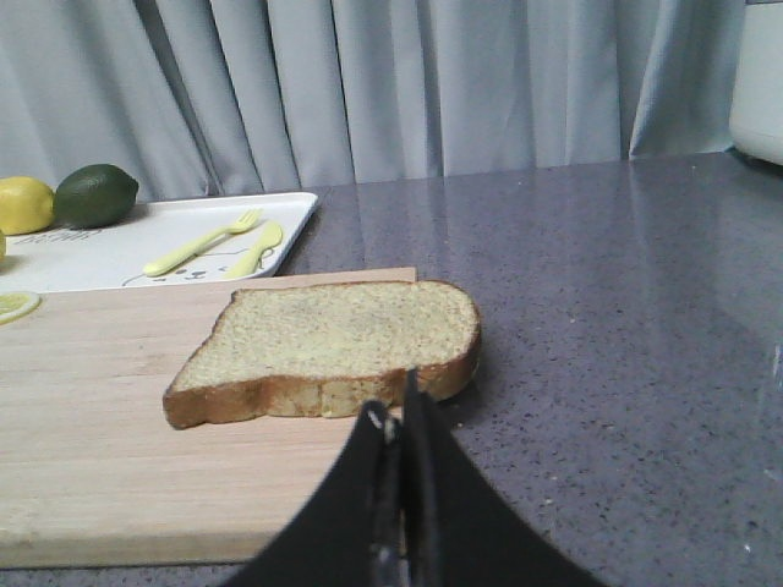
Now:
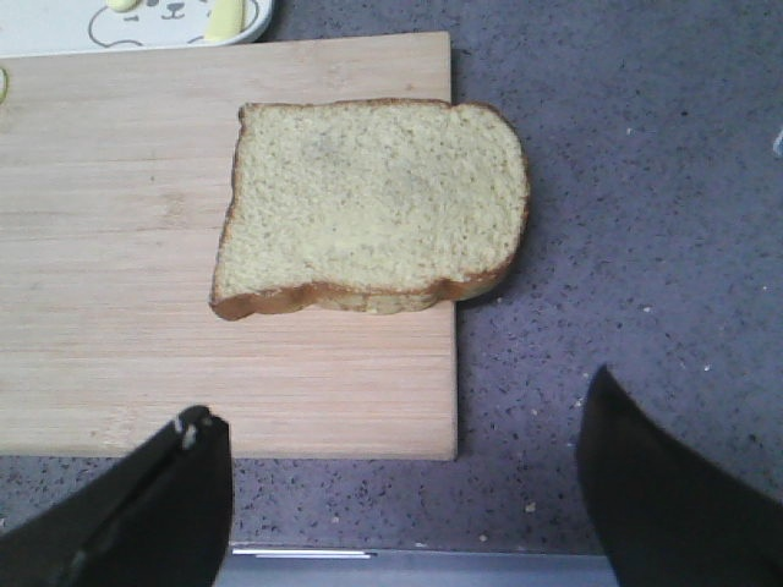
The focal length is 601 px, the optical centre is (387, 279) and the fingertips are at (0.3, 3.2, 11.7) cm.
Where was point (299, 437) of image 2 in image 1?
[226, 515]
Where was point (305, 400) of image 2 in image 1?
[240, 485]
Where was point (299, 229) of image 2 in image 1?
[266, 348]
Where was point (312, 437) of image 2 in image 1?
[241, 514]
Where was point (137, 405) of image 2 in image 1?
[53, 496]
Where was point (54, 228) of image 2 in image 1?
[32, 379]
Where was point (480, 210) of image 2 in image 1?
[434, 331]
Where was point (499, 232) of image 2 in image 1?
[452, 343]
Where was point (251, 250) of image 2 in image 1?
[217, 361]
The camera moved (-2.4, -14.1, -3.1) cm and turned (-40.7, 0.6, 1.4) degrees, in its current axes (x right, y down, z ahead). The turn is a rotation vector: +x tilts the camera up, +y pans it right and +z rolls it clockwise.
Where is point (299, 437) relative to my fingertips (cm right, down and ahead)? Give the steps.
Match in image 1: (226, 515)
Lens distortion: small
Without the rotation = (226, 515) rotated by (40.7, -0.6, -1.4) degrees = (222, 73)
Disparity in y = 73 - 437 = -364 px
Pixels from centre = 73 - 279 = -206 px
Depth = (focal length × move down - pixels from centre × move ahead) / disparity = (601 × (-14.1) - (-206) × (-3.1)) / (-364) = (-8474.1 - 638.6) / (-364) = -9112.7 / (-364) = 25.0 cm
Right of the camera = (x - centre x) × depth / focal length = (299 - 387) × 25.0 / 601 = -3.7 cm
Down from the camera = (y - centre y) × depth / focal length = (437 - 279) × 25.0 / 601 = 6.6 cm
From the fingertips = (right, down, depth) - fingertips = (-3.7, 6.6, 25.0) - (0.3, 3.2, 11.7) = (-4.0, 3.4, 13.3) cm
Between the fingers? no
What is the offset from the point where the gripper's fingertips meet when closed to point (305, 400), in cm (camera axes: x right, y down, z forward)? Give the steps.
Match in image 1: (240, 485)
Lens distortion: small
Without the rotation = (240, 485) rotated by (40.7, -0.6, -1.4) degrees = (230, 43)
Disparity in y = 43 - 400 = -357 px
Pixels from centre = 43 - 279 = -236 px
Depth = (focal length × move down - pixels from centre × move ahead) / disparity = (601 × (-14.1) - (-236) × (-3.1)) / (-357) = (-8474.1 - 731.6) / (-357) = -9205.7 / (-357) = 25.8 cm
Right of the camera = (x - centre x) × depth / focal length = (305 - 387) × 25.8 / 601 = -3.5 cm
Down from the camera = (y - centre y) × depth / focal length = (400 - 279) × 25.8 / 601 = 5.2 cm
From the fingertips = (right, down, depth) - fingertips = (-3.5, 5.2, 25.8) - (0.3, 3.2, 11.7) = (-3.8, 2.0, 14.1) cm
Between the fingers? no
